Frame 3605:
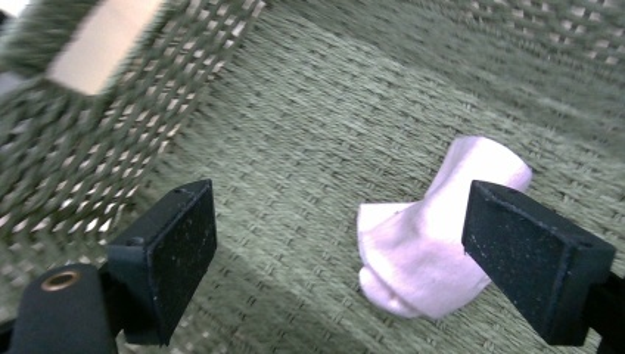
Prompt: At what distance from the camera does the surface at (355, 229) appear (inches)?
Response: It's 7.8 inches away.

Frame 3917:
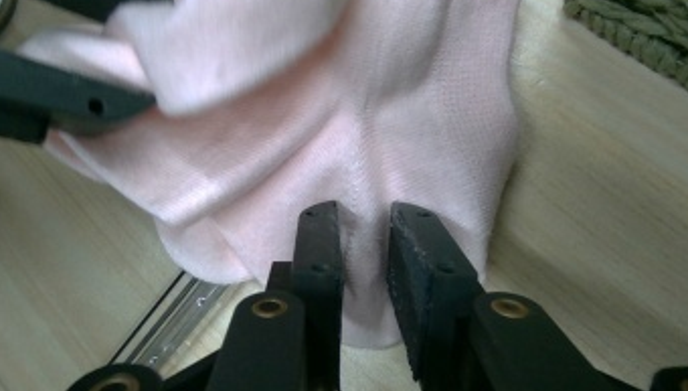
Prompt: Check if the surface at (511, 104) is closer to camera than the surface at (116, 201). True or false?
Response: true

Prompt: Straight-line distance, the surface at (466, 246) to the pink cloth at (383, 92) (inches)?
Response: Around 1.4 inches, point to point.

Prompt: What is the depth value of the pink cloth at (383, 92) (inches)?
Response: Depth: 3.7 inches.

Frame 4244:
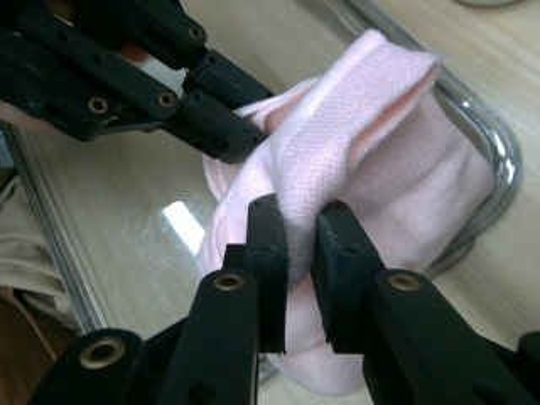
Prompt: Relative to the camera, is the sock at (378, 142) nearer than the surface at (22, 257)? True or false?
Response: true

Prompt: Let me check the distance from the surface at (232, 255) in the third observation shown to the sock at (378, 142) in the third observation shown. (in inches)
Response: About 1.8 inches.

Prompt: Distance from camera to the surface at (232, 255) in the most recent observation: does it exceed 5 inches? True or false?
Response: false

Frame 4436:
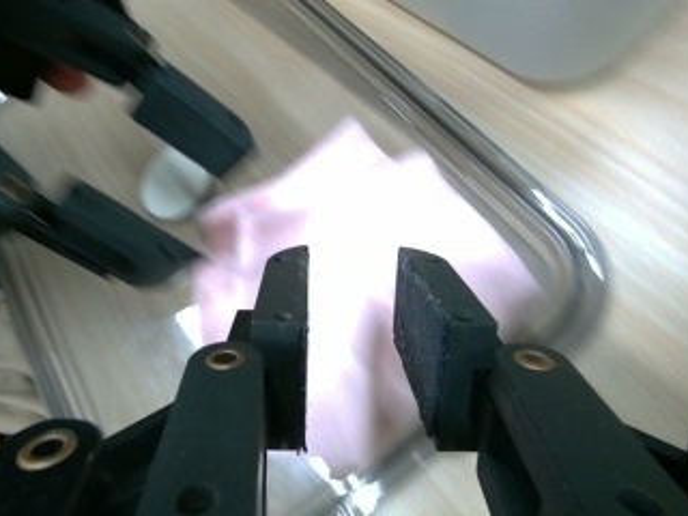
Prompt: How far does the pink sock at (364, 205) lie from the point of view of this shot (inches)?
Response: Somewhere near 6.6 inches.

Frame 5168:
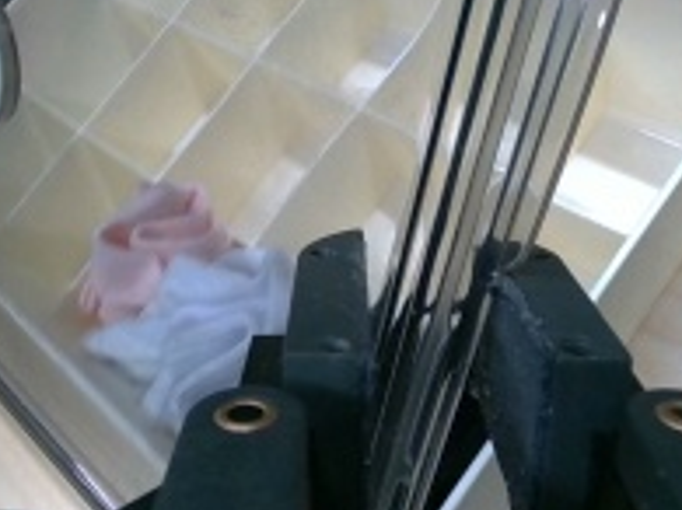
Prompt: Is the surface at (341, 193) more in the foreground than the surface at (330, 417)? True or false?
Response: false

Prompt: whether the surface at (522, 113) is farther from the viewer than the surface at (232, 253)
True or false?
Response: false

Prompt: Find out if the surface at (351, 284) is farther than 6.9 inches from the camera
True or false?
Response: false

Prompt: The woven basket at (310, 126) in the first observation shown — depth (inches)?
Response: Close to 8.5 inches.

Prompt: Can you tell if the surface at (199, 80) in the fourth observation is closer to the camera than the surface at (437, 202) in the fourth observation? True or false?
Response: false

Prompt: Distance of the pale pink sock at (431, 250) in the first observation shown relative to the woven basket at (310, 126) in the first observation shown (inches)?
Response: 4.5 inches or so.

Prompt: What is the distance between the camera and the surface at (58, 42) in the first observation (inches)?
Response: I'd estimate 5.4 inches.

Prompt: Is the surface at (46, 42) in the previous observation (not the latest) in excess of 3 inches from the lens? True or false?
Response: true

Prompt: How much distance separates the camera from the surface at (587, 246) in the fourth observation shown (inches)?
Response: The depth is 6.1 inches.

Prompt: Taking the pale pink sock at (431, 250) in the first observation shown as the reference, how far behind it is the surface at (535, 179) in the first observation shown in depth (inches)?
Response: My estimate is 1.6 inches.

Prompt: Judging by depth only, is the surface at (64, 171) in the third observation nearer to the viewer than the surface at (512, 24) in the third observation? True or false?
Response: false

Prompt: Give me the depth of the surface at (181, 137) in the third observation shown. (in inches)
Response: It's roughly 5.4 inches from the lens.

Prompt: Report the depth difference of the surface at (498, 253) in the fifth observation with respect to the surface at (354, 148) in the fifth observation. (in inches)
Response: Close to -7.5 inches.

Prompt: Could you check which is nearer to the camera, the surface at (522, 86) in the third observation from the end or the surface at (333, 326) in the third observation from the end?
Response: That's the surface at (333, 326) in the third observation from the end.

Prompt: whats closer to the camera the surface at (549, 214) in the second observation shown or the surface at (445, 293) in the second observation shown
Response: The surface at (445, 293) in the second observation shown is closer to the camera.

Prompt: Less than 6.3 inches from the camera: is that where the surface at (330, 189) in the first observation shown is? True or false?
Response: false

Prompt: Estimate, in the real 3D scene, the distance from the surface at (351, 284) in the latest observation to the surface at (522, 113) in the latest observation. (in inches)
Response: That's roughly 1.1 inches.

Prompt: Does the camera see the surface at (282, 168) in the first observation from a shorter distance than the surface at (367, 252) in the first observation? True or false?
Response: false

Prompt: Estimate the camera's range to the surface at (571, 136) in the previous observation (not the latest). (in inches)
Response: Its depth is about 6.5 inches.

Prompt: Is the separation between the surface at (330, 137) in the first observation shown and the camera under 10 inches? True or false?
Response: true

